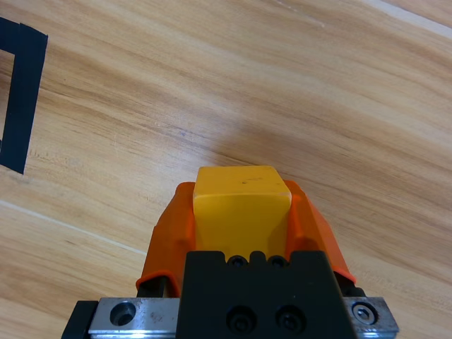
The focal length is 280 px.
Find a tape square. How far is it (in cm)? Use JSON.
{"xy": [20, 91], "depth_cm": 19.2}
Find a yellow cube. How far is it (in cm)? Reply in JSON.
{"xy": [241, 205], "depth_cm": 11.5}
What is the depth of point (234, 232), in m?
0.120
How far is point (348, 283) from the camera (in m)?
0.090
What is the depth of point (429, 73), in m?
0.173
